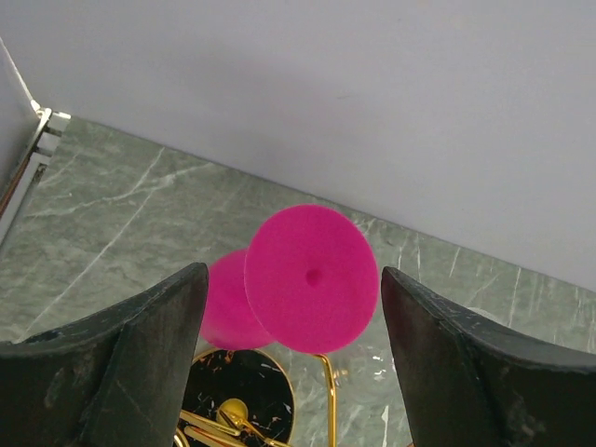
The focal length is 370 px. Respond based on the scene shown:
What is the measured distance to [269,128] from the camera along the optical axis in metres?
0.413

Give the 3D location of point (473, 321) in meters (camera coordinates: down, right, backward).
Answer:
(0.024, 0.045, -0.092)

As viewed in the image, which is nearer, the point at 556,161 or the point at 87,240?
the point at 556,161

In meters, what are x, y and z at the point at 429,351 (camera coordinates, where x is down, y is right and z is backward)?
(0.035, 0.037, -0.100)

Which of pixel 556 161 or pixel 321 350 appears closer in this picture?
pixel 321 350

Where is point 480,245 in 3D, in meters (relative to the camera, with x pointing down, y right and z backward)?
(0.034, 0.317, -0.625)

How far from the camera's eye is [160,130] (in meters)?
0.456

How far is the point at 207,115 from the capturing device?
41.1cm

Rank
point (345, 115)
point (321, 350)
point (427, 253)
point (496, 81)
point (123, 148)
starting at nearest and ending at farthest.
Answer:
point (321, 350) → point (496, 81) → point (345, 115) → point (123, 148) → point (427, 253)

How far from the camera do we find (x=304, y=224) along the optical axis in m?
0.189

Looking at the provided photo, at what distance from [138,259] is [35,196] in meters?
0.134

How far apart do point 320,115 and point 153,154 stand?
0.235 m

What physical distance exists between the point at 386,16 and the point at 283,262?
19.5 cm

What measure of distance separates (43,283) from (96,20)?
0.274m

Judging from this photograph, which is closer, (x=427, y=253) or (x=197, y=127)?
(x=197, y=127)

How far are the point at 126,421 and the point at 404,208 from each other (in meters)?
0.506

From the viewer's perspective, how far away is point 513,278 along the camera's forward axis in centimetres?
66.6

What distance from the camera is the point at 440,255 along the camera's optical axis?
0.614 metres

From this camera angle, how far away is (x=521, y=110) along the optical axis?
1.032 feet

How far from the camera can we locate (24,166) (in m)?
0.424

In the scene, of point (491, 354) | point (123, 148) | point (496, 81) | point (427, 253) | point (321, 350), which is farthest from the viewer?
point (427, 253)

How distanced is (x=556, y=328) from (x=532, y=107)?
54.9 centimetres

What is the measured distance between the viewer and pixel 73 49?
0.347 m
